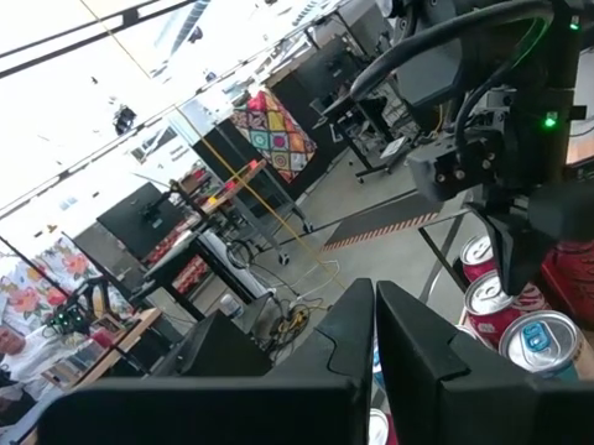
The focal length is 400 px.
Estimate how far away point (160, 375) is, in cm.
232.1
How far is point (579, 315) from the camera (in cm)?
38.2
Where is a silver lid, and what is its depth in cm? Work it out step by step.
Pixel: (541, 338)
Opposite edges: (513, 322), (571, 359)
Size in pixels = sqrt((571 - 513)**2 + (359 - 322)**2) = 69 px
Physical size ~ 4.8 cm
Distance from the camera = focal length * physical size / size in pixels = 400 * 4.8 / 69 = 27.8 cm
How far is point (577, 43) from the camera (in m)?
0.252
